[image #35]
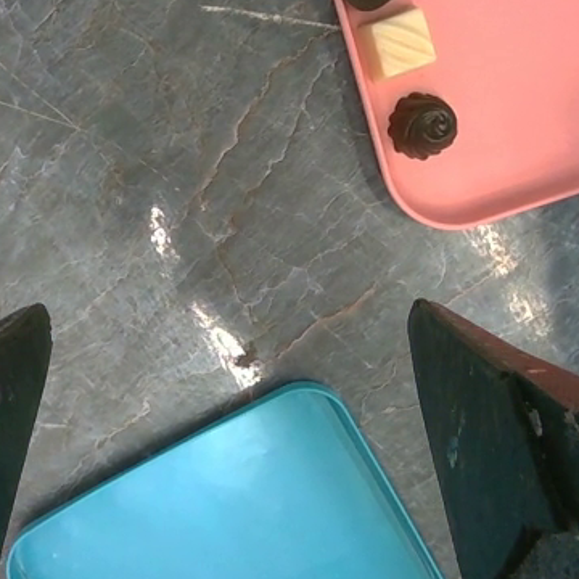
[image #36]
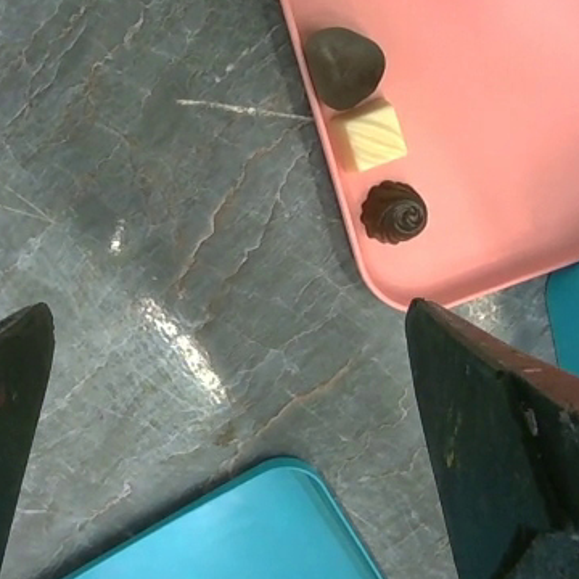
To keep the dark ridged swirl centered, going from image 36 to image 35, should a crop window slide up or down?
Up
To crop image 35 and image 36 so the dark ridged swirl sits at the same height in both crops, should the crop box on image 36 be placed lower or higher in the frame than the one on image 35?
Lower
